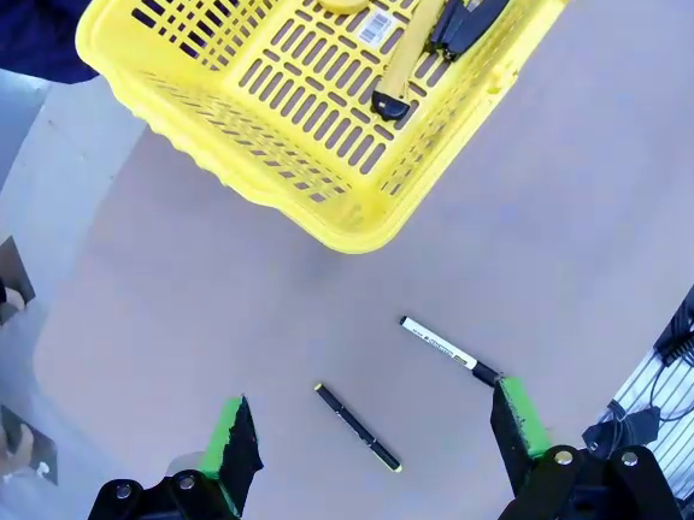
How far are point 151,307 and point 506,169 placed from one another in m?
0.402

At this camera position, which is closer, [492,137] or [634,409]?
[492,137]

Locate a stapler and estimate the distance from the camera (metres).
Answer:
(475,15), 0.352 metres

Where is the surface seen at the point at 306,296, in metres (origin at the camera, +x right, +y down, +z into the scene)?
(-0.040, 0.037, 0.432)

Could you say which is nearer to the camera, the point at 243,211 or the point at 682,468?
the point at 243,211

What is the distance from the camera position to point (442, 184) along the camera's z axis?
0.408 meters

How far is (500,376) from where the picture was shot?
0.418 meters

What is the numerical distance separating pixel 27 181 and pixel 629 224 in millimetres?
1899

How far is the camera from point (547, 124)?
1.282ft

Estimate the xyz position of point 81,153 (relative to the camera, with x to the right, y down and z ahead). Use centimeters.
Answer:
(-97.7, -39.6, 136.7)

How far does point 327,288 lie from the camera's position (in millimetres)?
429

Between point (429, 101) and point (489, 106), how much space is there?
0.629 ft

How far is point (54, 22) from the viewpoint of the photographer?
0.410m

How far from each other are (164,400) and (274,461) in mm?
147

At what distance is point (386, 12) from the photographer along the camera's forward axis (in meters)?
0.385

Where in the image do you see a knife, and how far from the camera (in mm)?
(403, 58), 378 mm

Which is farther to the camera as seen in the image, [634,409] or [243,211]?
[634,409]

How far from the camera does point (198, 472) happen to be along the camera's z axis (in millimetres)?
96

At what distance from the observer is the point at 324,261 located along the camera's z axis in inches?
16.80
